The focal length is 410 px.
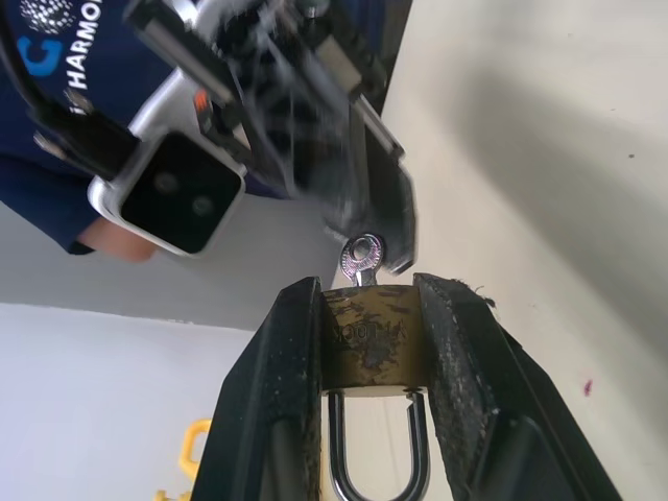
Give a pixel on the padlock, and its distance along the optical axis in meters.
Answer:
(367,336), 0.091 meters

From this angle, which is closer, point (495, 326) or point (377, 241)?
point (495, 326)

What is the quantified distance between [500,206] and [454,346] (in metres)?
0.19

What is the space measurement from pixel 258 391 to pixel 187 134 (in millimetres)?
132

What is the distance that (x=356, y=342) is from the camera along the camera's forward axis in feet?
0.30

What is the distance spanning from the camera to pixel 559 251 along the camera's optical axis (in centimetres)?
18.6

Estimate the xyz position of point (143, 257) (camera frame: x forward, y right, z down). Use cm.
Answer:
(61.8, -28.7, 0.9)

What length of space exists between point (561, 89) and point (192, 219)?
184 millimetres

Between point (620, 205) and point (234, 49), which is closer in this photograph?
point (234, 49)

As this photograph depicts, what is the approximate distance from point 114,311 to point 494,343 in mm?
862

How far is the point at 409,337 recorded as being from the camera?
0.297 ft

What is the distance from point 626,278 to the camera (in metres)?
0.15

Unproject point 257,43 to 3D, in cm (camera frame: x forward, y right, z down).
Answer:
(11.8, -2.2, -6.0)

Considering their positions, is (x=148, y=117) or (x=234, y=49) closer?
(x=234, y=49)

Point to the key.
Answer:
(361, 257)

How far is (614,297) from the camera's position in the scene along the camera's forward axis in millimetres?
154

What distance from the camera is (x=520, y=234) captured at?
218 mm

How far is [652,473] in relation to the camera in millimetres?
131

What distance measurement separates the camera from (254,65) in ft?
0.39
